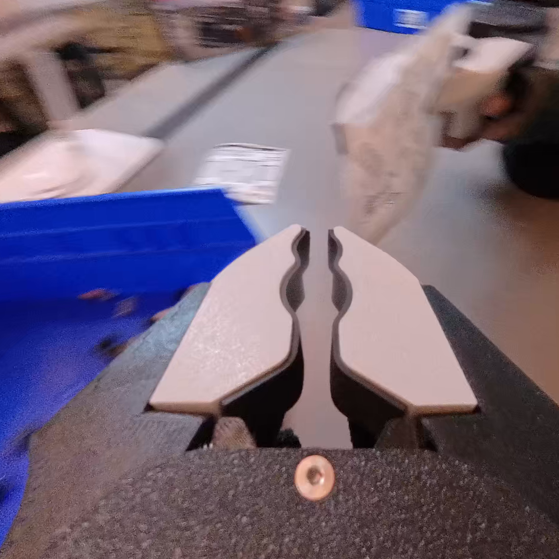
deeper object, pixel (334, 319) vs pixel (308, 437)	Pixel (334, 319).
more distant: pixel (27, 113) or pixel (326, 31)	Pixel (27, 113).
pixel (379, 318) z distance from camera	0.081 m.
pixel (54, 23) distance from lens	0.337 m.
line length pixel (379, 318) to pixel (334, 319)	0.191 m.
